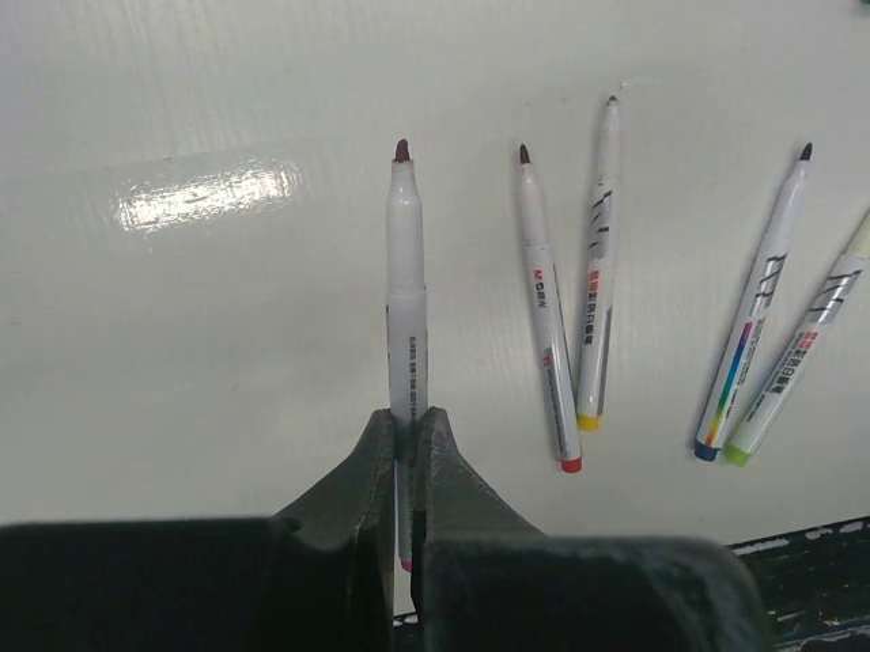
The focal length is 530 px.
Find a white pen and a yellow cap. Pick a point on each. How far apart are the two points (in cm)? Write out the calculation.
White pen: pixel (775, 245), depth ≈ 20.8 cm
Yellow cap: pixel (587, 424), depth ≈ 22.0 cm
Gap in the image plane ≈ 10.3 cm
Depth gap = 22.0 - 20.8 = 1.2 cm
Distance = sqrt(gap in the image plane^2 + depth gap^2) = sqrt(10.3^2 + 1.2^2) = 10.4 cm
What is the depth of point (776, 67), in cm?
19.5
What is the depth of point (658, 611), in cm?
3.2
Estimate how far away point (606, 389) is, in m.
0.23
